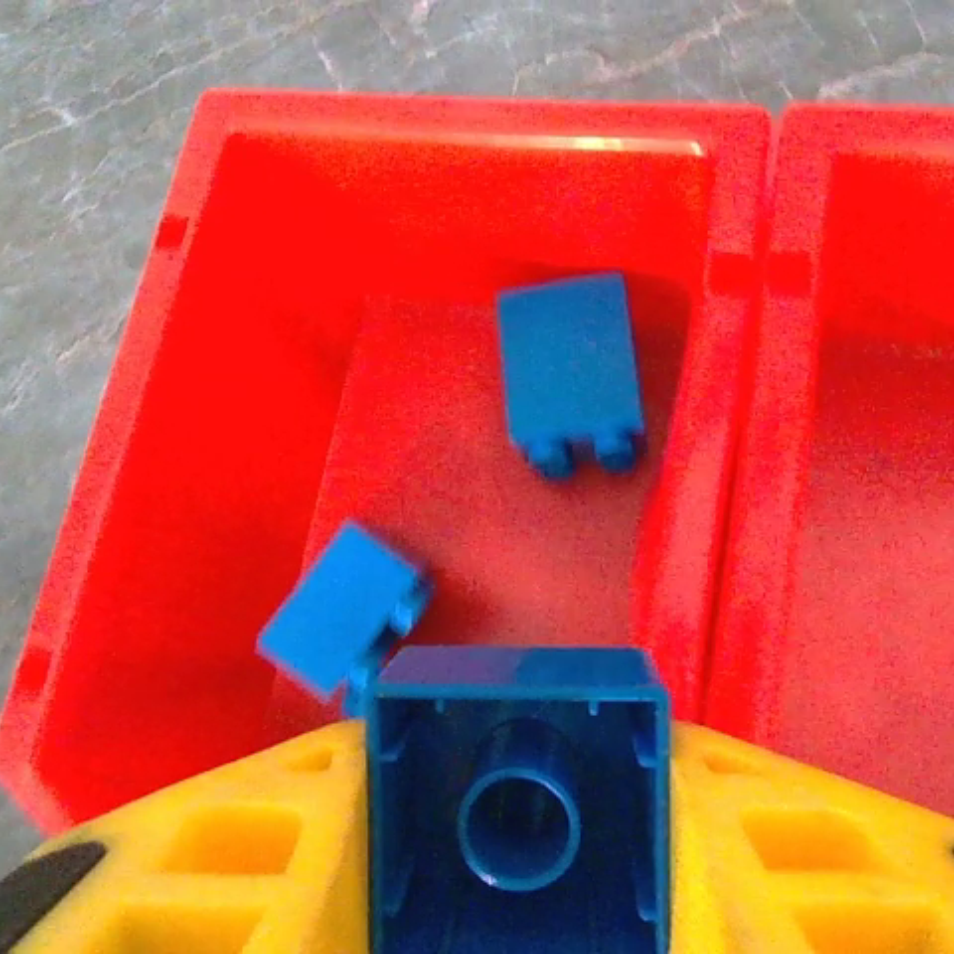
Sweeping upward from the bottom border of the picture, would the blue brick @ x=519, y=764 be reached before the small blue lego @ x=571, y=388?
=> yes
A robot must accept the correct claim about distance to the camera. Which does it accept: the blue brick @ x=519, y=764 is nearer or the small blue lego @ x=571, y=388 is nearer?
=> the blue brick is nearer
